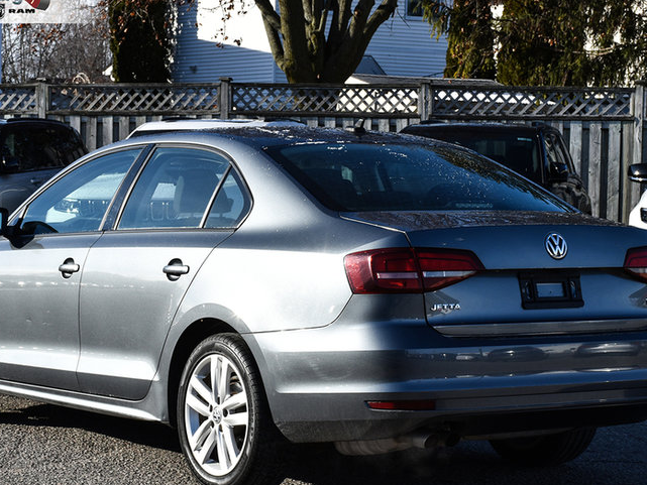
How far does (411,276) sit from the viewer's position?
17.4 feet

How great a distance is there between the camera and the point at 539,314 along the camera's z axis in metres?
5.51

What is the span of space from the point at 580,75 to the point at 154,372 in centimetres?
2469

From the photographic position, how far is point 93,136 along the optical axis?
68.2 ft

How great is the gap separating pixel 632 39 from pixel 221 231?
80.5 ft

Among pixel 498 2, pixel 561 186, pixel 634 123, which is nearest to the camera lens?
pixel 561 186

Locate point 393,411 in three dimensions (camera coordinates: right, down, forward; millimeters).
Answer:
(265, 646, 5272)

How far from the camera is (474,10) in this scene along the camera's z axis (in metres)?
30.1

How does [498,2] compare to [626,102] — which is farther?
[498,2]

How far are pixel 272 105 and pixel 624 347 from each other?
588 inches

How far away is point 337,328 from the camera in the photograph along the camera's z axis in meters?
5.33

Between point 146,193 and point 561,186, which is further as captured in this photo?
point 561,186

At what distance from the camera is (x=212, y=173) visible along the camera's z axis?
20.8 feet

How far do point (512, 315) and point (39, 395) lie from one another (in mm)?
2697

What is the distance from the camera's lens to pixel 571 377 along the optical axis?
553 cm

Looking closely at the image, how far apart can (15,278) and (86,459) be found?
108cm

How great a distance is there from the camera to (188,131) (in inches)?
265

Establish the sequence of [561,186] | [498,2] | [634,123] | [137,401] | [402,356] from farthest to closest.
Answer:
[498,2] → [634,123] → [561,186] → [137,401] → [402,356]

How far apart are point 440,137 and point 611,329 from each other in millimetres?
8731

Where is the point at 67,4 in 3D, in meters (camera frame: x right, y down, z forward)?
(-5.18, -4.81, 27.95)

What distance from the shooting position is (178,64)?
47293mm

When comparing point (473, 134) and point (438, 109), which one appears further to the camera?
point (438, 109)

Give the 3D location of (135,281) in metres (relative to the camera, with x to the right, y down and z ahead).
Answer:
(-0.85, 0.18, 6.26)
